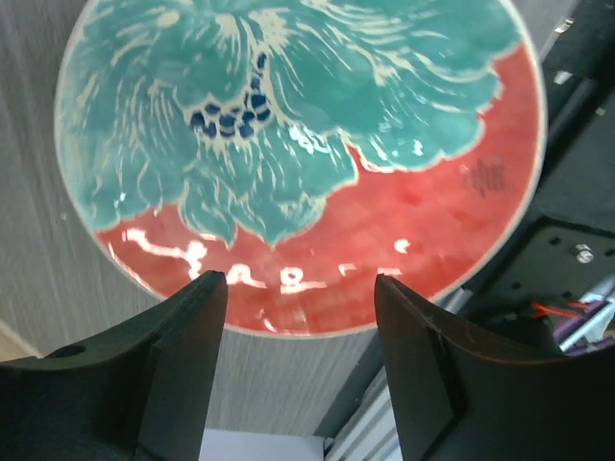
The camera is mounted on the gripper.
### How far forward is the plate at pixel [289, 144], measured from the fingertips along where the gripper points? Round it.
Around 0.06 m to go.

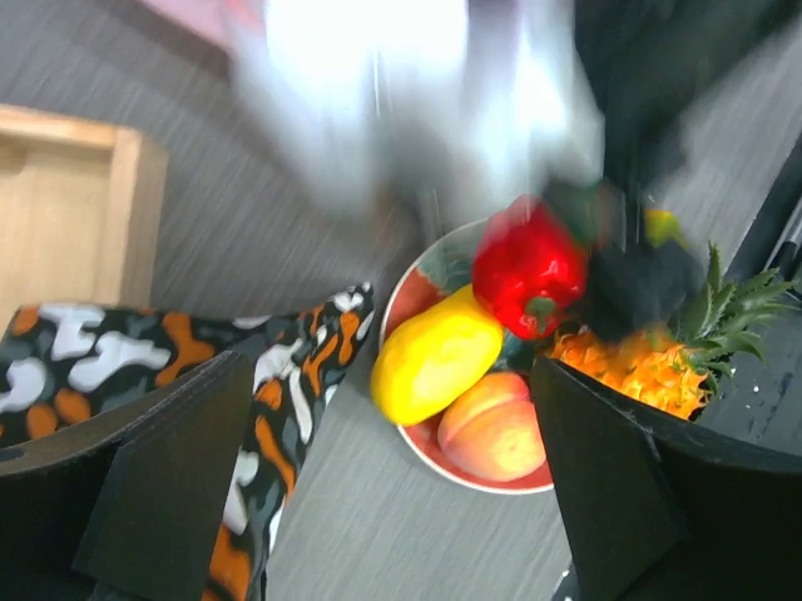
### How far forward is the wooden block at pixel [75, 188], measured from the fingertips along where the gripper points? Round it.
Around 0.22 m to go.

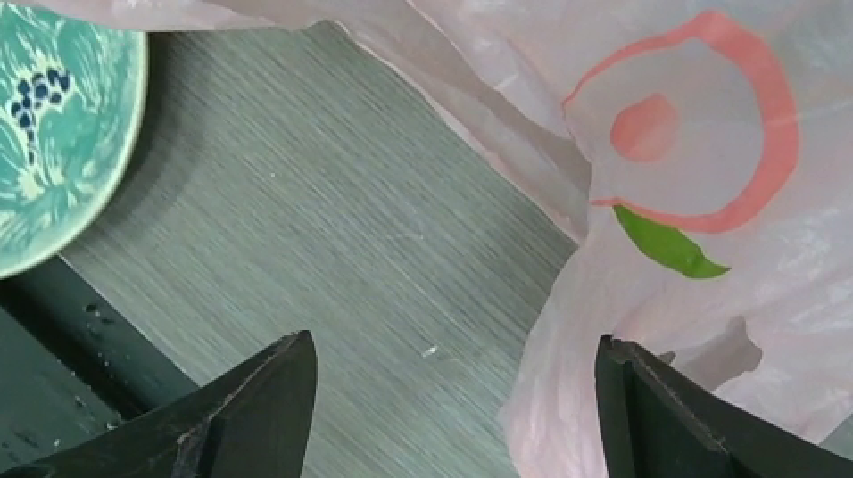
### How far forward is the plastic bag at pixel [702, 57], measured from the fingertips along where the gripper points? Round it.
Around 0.08 m to go.

